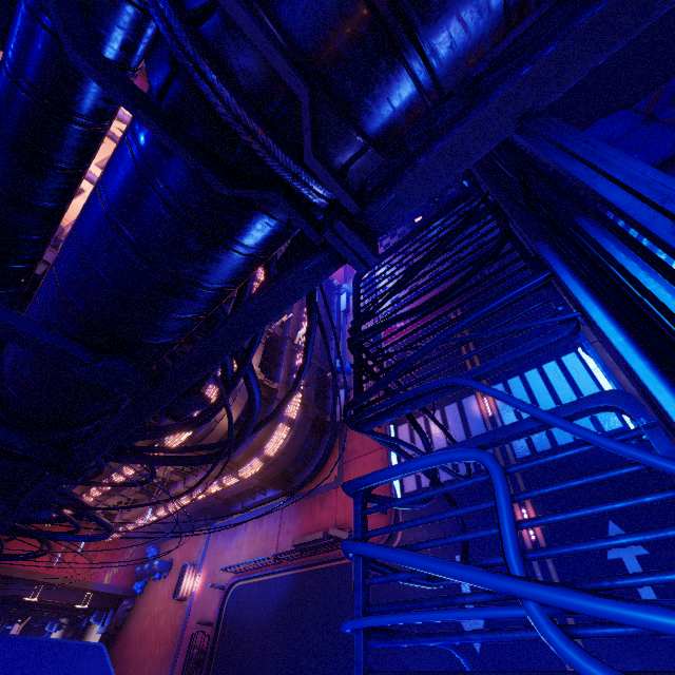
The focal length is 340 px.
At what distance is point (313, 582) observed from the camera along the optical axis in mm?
17938

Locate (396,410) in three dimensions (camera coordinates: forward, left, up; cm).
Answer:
(325, -56, -71)

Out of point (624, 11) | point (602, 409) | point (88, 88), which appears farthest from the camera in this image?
point (88, 88)

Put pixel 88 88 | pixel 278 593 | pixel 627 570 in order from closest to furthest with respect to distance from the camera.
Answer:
pixel 88 88, pixel 627 570, pixel 278 593

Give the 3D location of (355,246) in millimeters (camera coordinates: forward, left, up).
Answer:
(1969, -108, 532)

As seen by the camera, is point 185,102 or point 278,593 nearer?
point 185,102

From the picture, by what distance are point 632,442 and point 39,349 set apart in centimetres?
1623

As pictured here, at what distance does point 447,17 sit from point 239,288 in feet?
9.11

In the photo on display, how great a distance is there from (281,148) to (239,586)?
87.8 feet

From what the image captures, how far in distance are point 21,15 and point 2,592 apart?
3939cm

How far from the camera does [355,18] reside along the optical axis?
5.12ft

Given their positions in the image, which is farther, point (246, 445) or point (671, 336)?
point (246, 445)

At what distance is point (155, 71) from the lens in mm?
1867

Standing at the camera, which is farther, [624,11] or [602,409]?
[602,409]

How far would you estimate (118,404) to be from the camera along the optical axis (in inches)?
209

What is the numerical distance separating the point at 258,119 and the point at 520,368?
697 inches

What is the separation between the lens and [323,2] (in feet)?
5.02

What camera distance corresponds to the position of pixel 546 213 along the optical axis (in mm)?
2613

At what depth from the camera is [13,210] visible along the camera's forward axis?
3.04 meters

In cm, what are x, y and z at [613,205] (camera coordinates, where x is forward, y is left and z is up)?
(101, -82, 39)

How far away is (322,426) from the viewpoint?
22734 millimetres

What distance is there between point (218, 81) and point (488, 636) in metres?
3.22

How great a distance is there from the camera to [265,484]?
837 inches
